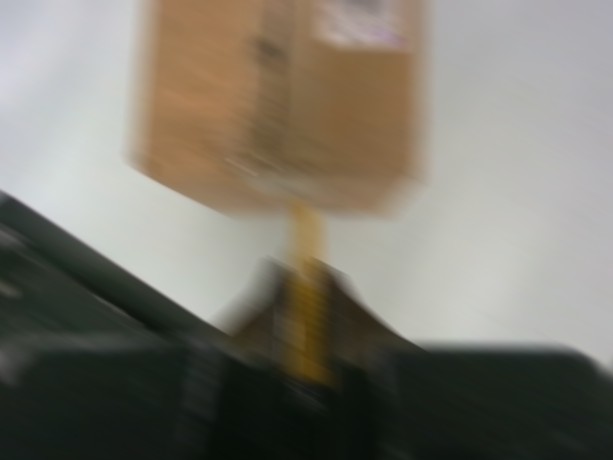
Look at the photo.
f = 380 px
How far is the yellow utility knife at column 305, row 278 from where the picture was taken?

129mm

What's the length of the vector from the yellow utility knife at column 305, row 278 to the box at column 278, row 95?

159mm

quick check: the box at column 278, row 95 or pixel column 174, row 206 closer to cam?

the box at column 278, row 95

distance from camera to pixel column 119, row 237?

440mm

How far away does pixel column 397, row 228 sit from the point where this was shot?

416mm

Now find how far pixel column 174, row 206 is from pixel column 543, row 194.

416mm

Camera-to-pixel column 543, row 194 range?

406mm

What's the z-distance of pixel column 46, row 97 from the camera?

467mm

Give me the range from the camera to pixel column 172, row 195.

439mm

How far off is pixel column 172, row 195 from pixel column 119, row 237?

81mm

